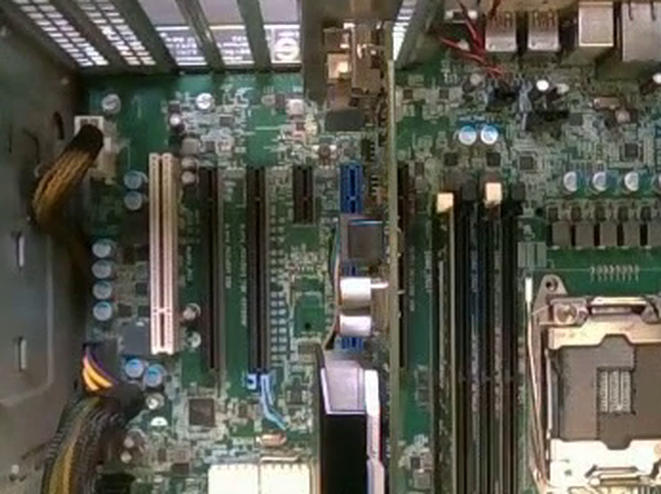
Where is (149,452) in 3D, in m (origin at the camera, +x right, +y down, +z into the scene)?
(-0.080, 0.091, 0.326)

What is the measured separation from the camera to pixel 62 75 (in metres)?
0.320

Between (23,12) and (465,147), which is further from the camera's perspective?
(465,147)

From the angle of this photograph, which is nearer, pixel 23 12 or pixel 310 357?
pixel 23 12

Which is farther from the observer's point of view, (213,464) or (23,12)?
(213,464)

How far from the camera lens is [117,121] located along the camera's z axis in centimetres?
33.2

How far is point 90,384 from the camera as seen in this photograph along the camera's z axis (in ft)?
0.969

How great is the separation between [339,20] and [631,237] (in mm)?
214

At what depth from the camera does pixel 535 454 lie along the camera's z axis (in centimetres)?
32.7

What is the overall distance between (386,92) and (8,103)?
0.549 ft

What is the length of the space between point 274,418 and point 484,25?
0.187m

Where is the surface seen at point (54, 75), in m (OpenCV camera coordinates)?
(-0.113, -0.070, 0.310)

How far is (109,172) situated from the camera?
0.325 metres

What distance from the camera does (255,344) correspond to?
32.4 cm

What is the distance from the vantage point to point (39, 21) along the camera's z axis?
10.53 inches

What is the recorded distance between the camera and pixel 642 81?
0.336 meters

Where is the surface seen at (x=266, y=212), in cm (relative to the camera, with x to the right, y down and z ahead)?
(-2.8, -1.5, 32.8)

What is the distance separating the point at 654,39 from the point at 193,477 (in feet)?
0.870

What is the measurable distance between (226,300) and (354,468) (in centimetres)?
19.5

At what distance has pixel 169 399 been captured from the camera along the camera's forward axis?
0.327m

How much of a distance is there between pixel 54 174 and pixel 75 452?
96mm
